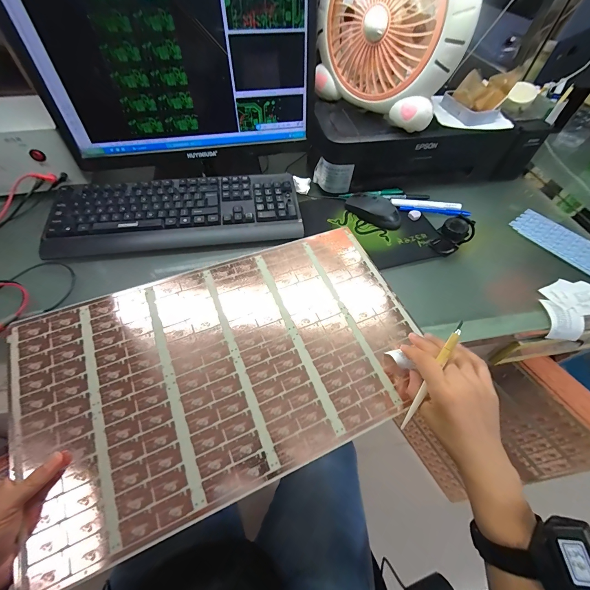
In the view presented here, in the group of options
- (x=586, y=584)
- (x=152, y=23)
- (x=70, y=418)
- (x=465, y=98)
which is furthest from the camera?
(x=465, y=98)

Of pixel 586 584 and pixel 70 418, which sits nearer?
pixel 586 584

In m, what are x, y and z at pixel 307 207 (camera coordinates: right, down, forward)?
(0.024, -0.174, 0.552)

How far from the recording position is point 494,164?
609 millimetres

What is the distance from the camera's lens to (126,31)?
423 millimetres

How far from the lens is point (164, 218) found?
49.3 cm

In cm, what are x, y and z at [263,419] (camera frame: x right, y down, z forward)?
(-3.8, 15.1, 33.8)

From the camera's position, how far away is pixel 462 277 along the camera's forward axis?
0.50 metres

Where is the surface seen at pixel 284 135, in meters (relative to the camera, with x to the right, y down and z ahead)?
(-0.021, -0.317, 0.554)

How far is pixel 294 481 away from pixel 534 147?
83.5 centimetres

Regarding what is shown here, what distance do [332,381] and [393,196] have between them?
0.42 m

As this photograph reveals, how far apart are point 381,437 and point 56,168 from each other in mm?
1213

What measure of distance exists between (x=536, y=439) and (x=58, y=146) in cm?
120.1

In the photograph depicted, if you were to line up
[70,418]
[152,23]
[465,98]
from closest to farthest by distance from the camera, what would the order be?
[70,418] → [152,23] → [465,98]

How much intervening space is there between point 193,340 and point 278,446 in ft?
0.57

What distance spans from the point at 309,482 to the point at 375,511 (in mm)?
645

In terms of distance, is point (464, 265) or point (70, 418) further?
point (464, 265)

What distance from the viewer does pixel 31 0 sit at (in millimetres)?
402

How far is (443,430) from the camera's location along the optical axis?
29.9 cm

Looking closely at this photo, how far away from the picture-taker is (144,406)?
1.096ft

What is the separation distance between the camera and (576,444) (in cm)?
60.4

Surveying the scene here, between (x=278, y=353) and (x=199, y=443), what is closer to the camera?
(x=199, y=443)

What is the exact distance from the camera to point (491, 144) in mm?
581
